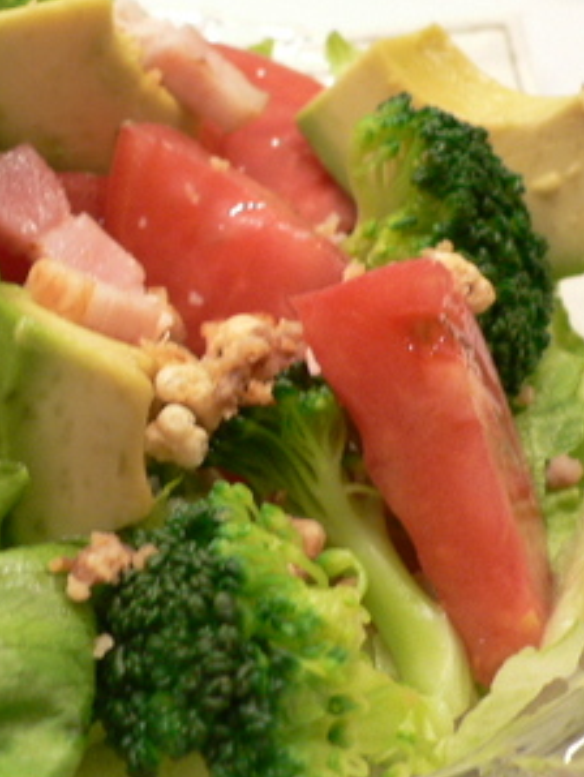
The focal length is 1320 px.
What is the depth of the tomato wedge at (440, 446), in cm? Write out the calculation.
Endpoints: (364, 272), (541, 642)
Physical size ≈ 6.0 cm
Apparent size = √((541 − 364)² + (642 − 272)²) = 410 px
Distance = focal length × physical size / apparent size = 1320 × 6.0 / 410 = 19.3 cm
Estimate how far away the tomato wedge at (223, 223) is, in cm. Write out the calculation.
Endpoints: (141, 123), (280, 316)
Physical size ≈ 4.1 cm
Apparent size = √((280 − 141)² + (316 − 123)²) = 238 px
Distance = focal length × physical size / apparent size = 1320 × 4.1 / 238 = 22.7 cm
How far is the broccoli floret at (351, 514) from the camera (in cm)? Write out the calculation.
Endpoints: (228, 419), (472, 703)
Physical size ≈ 5.6 cm
Apparent size = √((472 − 228)² + (703 − 419)²) = 374 px
Distance = focal length × physical size / apparent size = 1320 × 5.6 / 374 = 19.8 cm
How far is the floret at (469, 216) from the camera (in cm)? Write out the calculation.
Endpoints: (356, 133), (552, 314)
Physical size ≈ 4.7 cm
Apparent size = √((552 − 356)² + (314 − 133)²) = 267 px
Distance = focal length × physical size / apparent size = 1320 × 4.7 / 267 = 23.2 cm
